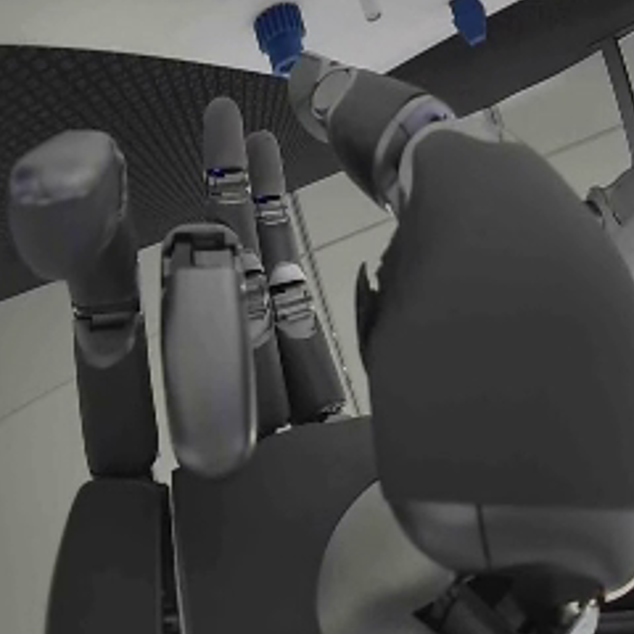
From the camera's point of view, which is nearer: point (217, 35) or point (46, 344)? Answer in a sentence. -> Between point (46, 344) and point (217, 35), the nearer to the camera turns out to be point (217, 35).
Compare point (595, 85) with point (51, 33): which one is closer to the camera? Answer in a sentence. -> Comparing point (595, 85) with point (51, 33), the nearer to the camera is point (51, 33).
How far does the camera sit from point (157, 204)? Answer in a sentence. -> As far as I can tell, point (157, 204) is 43.3 centimeters from the camera.
Depth estimate for point (173, 6), please. Answer in a sentence. -> Relative to the camera, point (173, 6) sits at a depth of 10.6 centimeters.
Depth reading at point (590, 96)? Answer in a sentence. -> The estimated depth of point (590, 96) from the camera is 106.8 centimeters.
